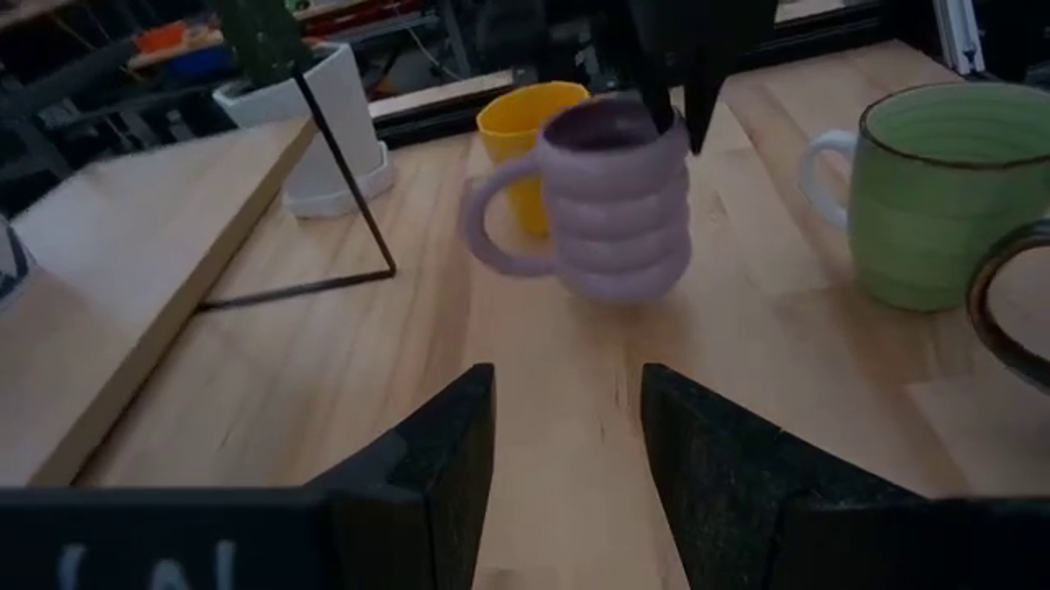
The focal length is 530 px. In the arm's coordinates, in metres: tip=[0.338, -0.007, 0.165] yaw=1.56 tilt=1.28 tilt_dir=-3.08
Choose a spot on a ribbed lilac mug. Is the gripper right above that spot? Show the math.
Ribbed lilac mug: at (616, 207)
Where the gripper would land: below the image
Offset right in the image: about 0.022 m
Offset up in the image: about 0.181 m
Image right, in the arm's axes = (cos(yaw), sin(yaw)) = (cos(1.56), sin(1.56)) = (0.011, 1.000)
Image up, in the arm's axes = (-sin(yaw), cos(yaw)) = (-1.000, 0.011)
Move = offset right * image right + offset up * image up = 0.022 * (0.011, 1.000) + 0.181 * (-1.000, 0.011) = (-0.181, 0.024) m
New position = tip + move = (0.338, -0.007) + (-0.181, 0.024) = (0.157, 0.017) m
Length of the move = sqrt((-0.181)^2 + 0.024^2) = 0.183 m
Lined up (within 0.02 m)? 0.183 >= 0.02, so no
